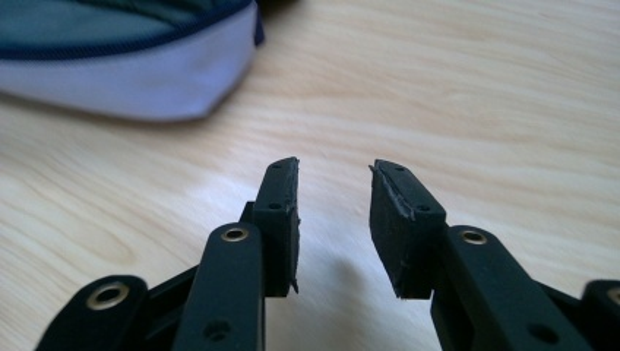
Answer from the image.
Question: what's the real distance pixel column 408, row 91 to pixel column 375, row 274
(A) 17.0 centimeters (B) 11.5 centimeters (C) 25.2 centimeters
Answer: (B)

Question: How far is pixel column 408, row 91 from where the picture was taken?
(A) 26.8 centimeters (B) 38.4 centimeters (C) 54.9 centimeters (D) 18.7 centimeters
Answer: (D)

Question: Pixel column 313, row 231 — depth?
(A) 21.4 centimeters (B) 8.0 centimeters (C) 35.0 centimeters (D) 13.1 centimeters
Answer: (D)

Question: depth check: pixel column 461, row 290 vs pixel column 375, row 274, which is farther
(A) pixel column 375, row 274 (B) pixel column 461, row 290
Answer: (A)

Question: Pixel column 373, row 258 vs pixel column 527, row 66: is the first one farther from the camera?
(A) Yes (B) No
Answer: (B)

Question: Quick one: depth of pixel column 418, row 113?
(A) 17.6 centimeters (B) 12.1 centimeters
Answer: (A)

